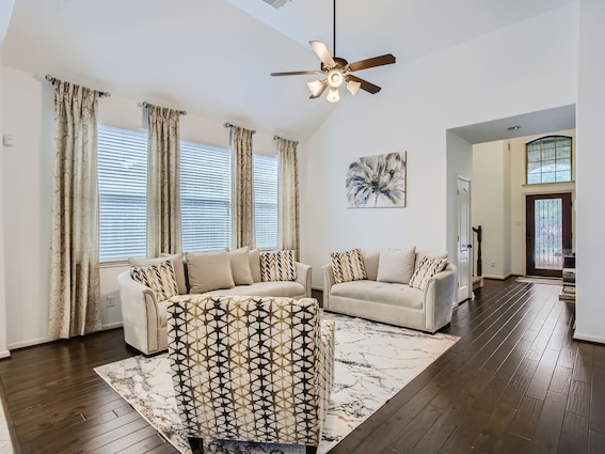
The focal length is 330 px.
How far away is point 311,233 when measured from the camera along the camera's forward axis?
6.67m

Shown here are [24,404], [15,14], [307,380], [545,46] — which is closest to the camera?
[307,380]

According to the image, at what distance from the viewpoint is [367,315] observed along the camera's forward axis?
445cm

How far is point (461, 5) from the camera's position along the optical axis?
3.86 m

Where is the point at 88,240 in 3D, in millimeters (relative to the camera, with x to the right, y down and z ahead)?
(-2456, 160, 3927)

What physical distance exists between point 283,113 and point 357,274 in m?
3.00

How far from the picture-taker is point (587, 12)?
3468 mm

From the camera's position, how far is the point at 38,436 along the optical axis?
6.92 feet

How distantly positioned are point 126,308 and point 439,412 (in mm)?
3092

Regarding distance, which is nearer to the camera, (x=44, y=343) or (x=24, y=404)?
(x=24, y=404)

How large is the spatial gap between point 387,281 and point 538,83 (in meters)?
3.13

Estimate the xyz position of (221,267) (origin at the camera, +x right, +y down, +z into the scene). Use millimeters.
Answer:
(-1031, 518, 4311)

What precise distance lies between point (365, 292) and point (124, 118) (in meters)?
3.82

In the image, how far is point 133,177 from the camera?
4.40 m

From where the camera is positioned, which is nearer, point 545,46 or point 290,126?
point 545,46

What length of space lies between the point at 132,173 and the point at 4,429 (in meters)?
2.98

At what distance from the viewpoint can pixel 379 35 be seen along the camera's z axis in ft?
14.7

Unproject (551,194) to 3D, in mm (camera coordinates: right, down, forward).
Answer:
(6012, -772, 7884)

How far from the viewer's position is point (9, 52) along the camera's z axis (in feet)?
11.2

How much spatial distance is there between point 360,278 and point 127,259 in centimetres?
319

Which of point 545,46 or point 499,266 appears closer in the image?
point 545,46

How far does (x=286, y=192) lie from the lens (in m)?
6.26

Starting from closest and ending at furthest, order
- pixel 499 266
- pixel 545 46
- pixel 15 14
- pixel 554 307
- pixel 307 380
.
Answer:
pixel 307 380
pixel 15 14
pixel 545 46
pixel 554 307
pixel 499 266
